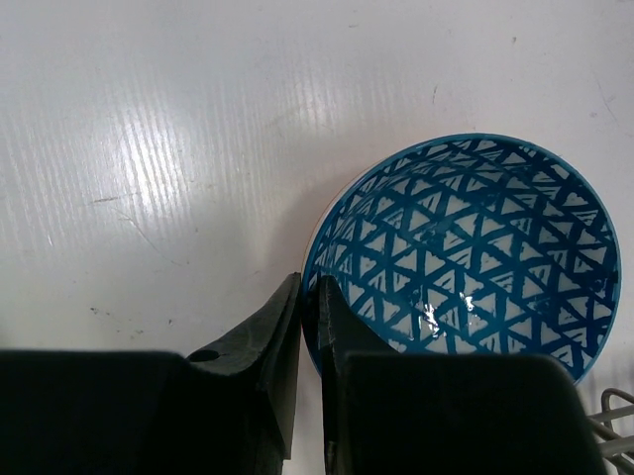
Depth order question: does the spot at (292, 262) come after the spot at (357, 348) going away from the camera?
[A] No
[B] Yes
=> B
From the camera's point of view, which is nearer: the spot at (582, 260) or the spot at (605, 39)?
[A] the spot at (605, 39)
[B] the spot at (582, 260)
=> B
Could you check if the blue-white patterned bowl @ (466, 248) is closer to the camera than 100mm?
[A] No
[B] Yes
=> A
